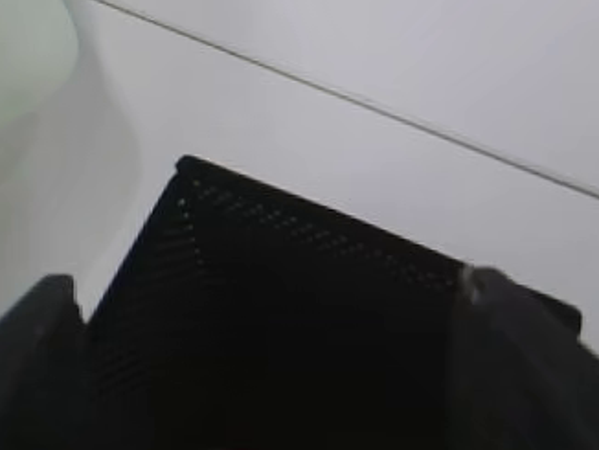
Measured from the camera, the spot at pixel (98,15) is 30.8 centimetres away.
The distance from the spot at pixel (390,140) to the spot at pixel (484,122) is 3.0 centimetres.
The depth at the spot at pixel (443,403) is 19.9 centimetres.
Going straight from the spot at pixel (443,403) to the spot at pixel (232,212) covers 6.8 centimetres.
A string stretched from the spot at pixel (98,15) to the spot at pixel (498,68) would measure 13.8 centimetres.
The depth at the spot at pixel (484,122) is 28.5 centimetres.
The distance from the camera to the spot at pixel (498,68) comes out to 29.3 centimetres.
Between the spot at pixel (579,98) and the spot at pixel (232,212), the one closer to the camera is the spot at pixel (232,212).
